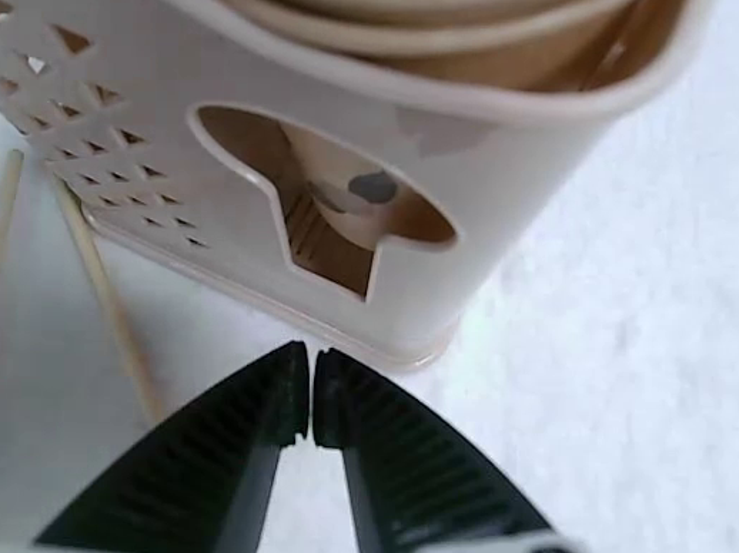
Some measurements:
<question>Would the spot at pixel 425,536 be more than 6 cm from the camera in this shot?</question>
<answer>yes</answer>
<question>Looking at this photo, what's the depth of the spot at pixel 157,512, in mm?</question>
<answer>86 mm</answer>
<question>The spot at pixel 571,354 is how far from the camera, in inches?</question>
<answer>8.8 in</answer>
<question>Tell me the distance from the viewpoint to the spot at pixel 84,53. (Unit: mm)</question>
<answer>106 mm</answer>
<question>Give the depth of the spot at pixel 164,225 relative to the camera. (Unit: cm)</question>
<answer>19.0 cm</answer>
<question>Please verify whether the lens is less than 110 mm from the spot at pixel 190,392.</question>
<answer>no</answer>
